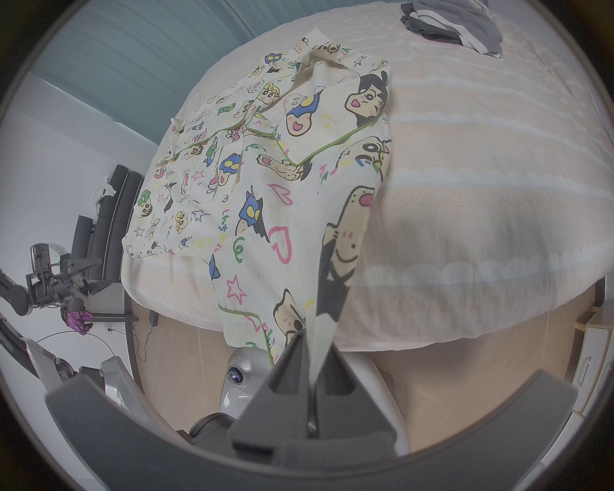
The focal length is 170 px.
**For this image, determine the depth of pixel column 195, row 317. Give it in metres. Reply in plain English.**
Pixel column 195, row 317 has a depth from the camera of 0.200 m.

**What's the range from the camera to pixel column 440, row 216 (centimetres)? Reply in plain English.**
The depth of pixel column 440, row 216 is 10.2 cm.

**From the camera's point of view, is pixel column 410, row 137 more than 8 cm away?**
Yes.

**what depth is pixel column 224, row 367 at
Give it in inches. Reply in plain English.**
Seen from the camera, pixel column 224, row 367 lies at a depth of 25.8 in.

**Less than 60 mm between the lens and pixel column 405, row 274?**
No.

